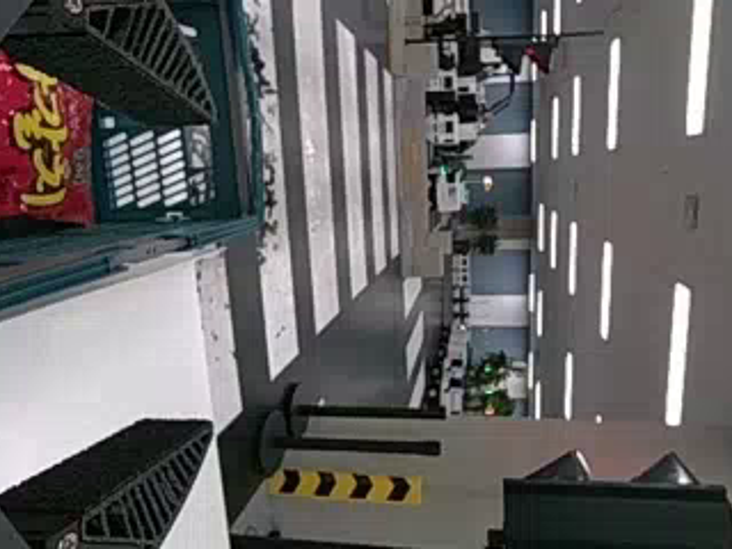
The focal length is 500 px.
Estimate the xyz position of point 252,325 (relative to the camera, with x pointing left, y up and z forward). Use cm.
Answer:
(53.4, -24.6, 242.0)

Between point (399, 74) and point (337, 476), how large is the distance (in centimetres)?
492.0

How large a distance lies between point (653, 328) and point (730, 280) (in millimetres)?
1484

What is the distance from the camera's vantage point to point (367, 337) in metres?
4.675

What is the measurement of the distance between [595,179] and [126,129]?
6.996m

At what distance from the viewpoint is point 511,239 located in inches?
495.96

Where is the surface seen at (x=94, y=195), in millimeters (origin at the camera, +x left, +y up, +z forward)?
(242, 71, 461)

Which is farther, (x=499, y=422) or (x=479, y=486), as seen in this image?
(x=499, y=422)

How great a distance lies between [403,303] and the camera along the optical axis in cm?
670.3

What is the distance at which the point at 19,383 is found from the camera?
40.3 cm

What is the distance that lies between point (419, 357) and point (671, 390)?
15.309 feet

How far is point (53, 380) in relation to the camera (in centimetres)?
43.4

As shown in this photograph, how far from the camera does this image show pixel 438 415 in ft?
9.103

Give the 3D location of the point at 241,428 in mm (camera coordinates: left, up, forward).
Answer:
(565, -708, 2319)

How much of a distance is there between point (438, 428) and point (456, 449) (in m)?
0.261

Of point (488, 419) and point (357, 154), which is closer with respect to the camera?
point (488, 419)

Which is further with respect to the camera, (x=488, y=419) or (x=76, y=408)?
(x=488, y=419)

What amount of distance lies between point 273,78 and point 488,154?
10.695 metres

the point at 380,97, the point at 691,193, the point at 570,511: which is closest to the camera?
the point at 570,511

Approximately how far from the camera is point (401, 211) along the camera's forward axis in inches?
260.45

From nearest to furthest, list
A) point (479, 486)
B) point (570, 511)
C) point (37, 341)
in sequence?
point (37, 341) < point (570, 511) < point (479, 486)

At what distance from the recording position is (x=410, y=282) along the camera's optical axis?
7.326 meters

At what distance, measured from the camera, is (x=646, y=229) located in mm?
4553
